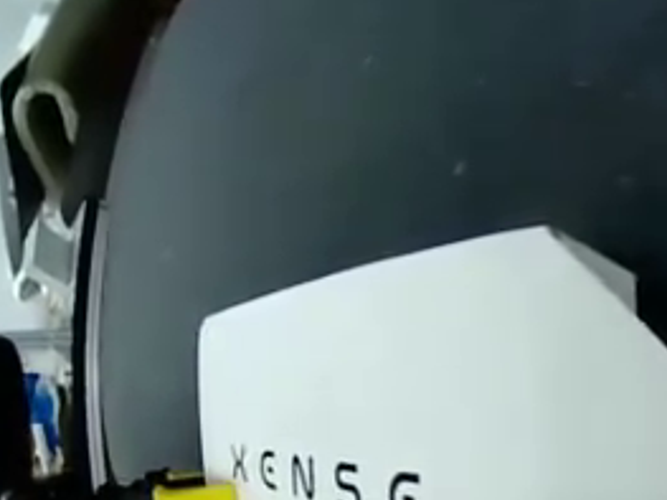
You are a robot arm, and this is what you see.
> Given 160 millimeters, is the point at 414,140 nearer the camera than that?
Nope.
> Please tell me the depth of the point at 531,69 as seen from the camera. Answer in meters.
Around 0.174 meters.
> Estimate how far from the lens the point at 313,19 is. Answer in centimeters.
Around 32.9 centimeters.
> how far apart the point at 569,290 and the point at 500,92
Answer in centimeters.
Around 10.1 centimeters.
